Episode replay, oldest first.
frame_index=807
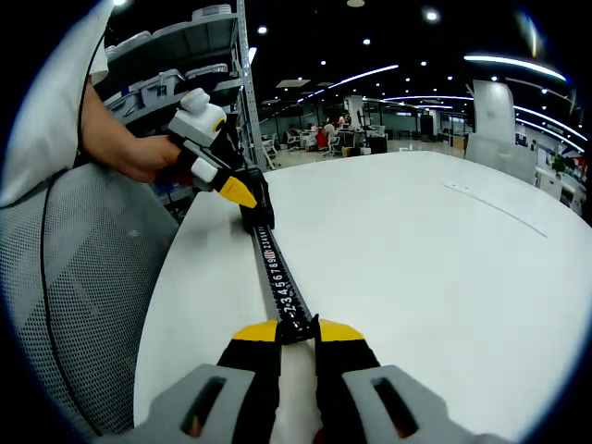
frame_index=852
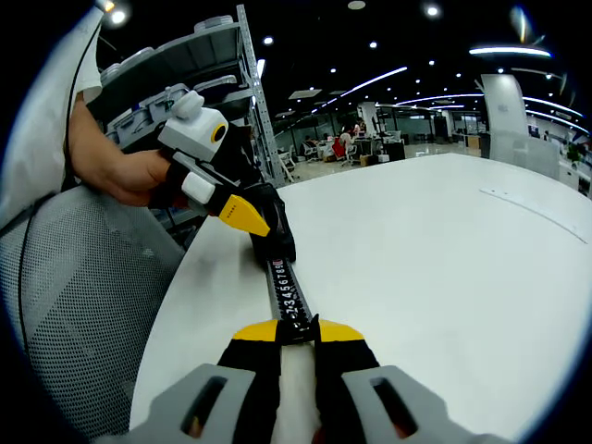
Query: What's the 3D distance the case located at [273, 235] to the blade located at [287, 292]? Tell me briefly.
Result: Looks like 6.7 centimetres.
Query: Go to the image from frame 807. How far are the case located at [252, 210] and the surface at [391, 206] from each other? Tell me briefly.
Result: Somewhere around 21.7 centimetres.
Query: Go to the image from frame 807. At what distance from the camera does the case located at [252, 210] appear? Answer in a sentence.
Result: It's about 25.8 centimetres away.
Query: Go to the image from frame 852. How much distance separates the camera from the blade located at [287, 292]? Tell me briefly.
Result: Roughly 15.0 centimetres.
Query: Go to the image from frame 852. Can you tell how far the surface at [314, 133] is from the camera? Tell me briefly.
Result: 559.4 centimetres from the camera.
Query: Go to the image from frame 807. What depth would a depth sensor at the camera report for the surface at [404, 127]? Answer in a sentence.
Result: That's 505.9 centimetres.
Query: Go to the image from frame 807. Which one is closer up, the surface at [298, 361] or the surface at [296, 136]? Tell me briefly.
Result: Going with the surface at [298, 361].
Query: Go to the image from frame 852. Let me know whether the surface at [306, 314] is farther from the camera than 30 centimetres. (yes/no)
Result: no
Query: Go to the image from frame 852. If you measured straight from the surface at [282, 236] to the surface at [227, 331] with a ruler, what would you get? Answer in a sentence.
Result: The distance is about 10.6 centimetres.
